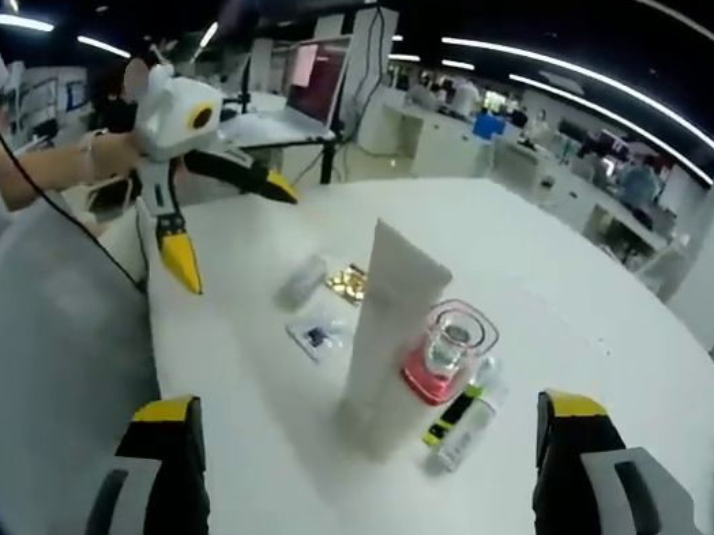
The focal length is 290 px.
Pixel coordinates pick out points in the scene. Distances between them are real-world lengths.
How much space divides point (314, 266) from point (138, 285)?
27.0cm

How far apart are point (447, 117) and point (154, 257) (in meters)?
3.800

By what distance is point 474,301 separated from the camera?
424mm

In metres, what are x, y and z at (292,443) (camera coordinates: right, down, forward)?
(-0.060, 0.158, 0.222)

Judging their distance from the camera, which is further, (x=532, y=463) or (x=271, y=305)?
(x=271, y=305)

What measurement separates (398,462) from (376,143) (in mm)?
3722

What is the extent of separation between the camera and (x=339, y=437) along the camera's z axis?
234 mm

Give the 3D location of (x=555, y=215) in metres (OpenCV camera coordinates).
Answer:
(1.537, -0.413, 1.846)

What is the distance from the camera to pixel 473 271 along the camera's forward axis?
1.611 ft

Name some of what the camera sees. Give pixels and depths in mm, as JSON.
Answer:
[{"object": "tabletop", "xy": [266, 489], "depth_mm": 181}]

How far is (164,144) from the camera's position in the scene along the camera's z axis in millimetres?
188

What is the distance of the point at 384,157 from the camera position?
141.76 inches

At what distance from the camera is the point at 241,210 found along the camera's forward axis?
547 mm

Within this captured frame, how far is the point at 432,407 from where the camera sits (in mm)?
152

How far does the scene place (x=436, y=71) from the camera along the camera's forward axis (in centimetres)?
421.1

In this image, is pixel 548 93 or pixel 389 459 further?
pixel 548 93

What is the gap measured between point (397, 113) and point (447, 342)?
3739 millimetres
